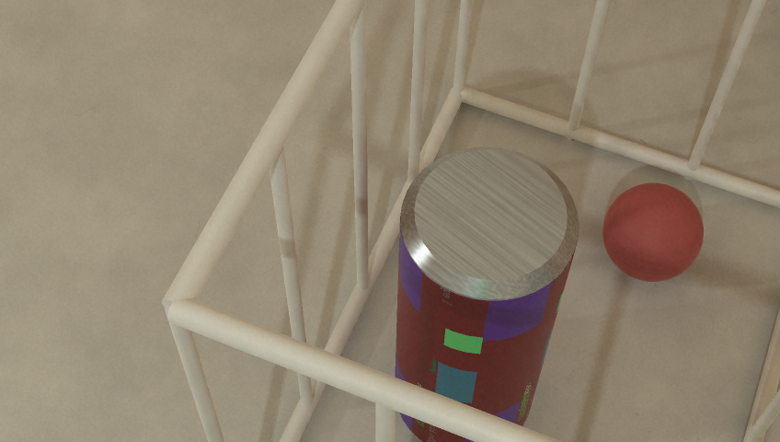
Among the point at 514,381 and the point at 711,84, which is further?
the point at 711,84

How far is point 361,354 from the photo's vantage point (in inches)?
18.65

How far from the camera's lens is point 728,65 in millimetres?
453

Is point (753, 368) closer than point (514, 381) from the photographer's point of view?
No

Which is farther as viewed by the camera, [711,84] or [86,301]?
[711,84]

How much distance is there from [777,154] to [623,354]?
12.5 cm

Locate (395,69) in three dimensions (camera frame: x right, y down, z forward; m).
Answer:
(0.003, -0.070, 0.549)

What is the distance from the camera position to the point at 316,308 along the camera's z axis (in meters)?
0.484

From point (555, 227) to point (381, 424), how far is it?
3.72 inches

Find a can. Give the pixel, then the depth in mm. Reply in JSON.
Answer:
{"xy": [481, 280], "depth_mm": 339}

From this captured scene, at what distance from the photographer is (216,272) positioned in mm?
492

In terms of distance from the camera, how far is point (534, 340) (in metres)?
0.376

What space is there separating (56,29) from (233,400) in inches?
8.22

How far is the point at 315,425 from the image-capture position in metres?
0.458

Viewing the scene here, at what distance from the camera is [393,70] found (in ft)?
1.799

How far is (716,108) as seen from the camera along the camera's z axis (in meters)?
0.474

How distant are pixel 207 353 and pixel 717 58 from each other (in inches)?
10.66

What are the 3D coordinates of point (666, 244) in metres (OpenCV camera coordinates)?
(0.107, 0.009, 0.462)
